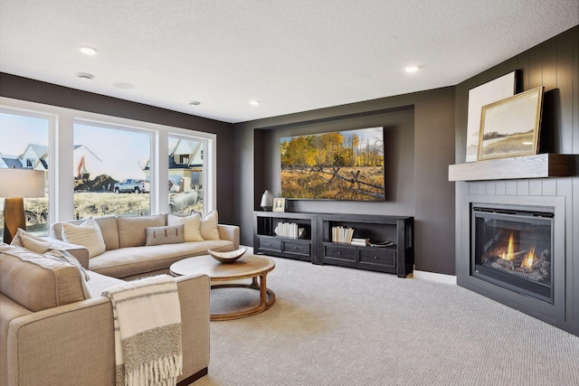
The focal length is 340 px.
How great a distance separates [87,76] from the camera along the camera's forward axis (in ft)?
12.5

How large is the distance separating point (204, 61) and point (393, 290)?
3.20m

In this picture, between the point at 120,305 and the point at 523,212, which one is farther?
the point at 523,212

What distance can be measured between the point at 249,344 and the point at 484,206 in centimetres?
287

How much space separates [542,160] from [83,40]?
13.0ft

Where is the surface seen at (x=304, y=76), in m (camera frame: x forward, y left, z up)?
(3.84, -0.17, 1.31)

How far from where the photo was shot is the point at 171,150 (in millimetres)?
5672

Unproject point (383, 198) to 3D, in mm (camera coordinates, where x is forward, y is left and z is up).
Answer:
(5055, -1384, -80)

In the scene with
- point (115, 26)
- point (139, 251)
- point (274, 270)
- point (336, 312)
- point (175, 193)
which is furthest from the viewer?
point (175, 193)

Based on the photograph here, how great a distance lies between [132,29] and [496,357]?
3.61 m

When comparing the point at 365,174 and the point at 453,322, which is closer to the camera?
the point at 453,322

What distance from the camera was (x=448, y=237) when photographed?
4.30 m

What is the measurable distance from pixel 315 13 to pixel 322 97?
227cm

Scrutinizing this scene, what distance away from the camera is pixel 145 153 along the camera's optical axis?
17.4ft

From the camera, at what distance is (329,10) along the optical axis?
244 cm

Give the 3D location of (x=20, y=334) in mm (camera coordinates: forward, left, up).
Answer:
(1375, 1082, -571)

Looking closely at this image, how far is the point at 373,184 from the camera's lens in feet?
16.8

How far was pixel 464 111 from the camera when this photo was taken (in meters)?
4.00

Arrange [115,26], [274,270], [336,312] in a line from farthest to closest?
[274,270], [336,312], [115,26]

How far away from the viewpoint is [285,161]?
609 centimetres

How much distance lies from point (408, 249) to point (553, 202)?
1925mm

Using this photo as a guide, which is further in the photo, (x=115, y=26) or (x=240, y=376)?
(x=115, y=26)

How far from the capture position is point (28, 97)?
392 centimetres
